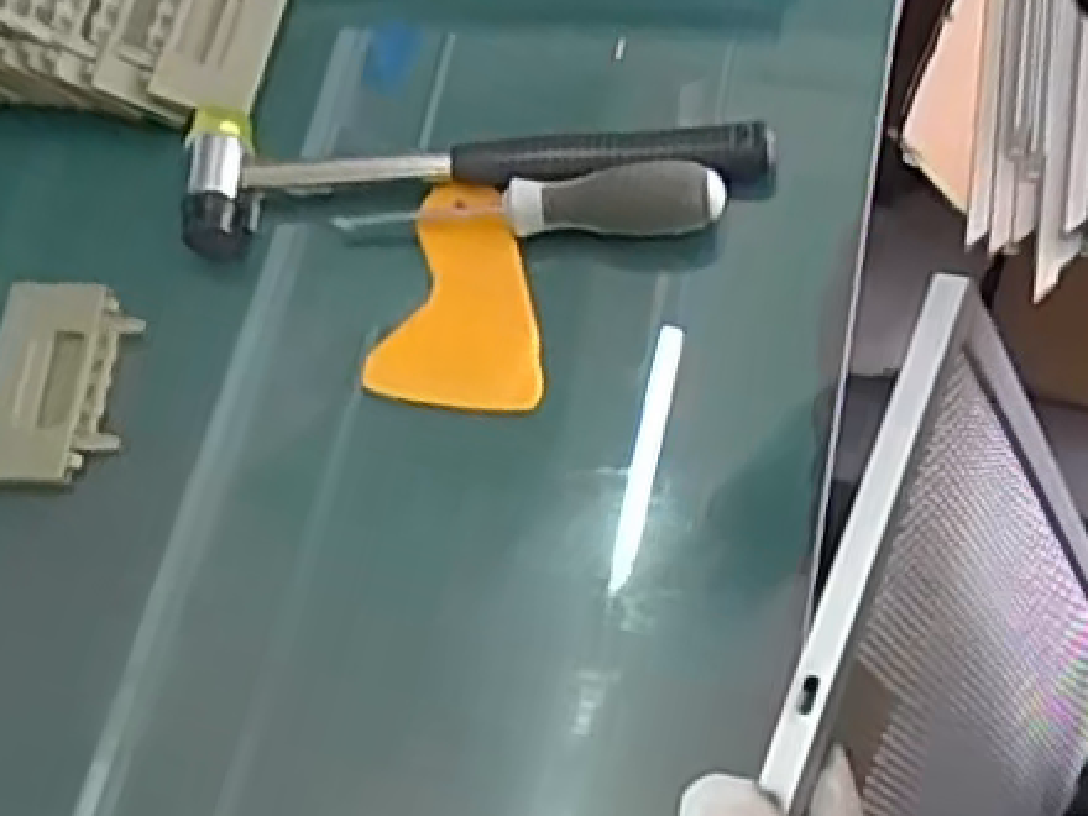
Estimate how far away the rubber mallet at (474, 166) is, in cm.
57.8
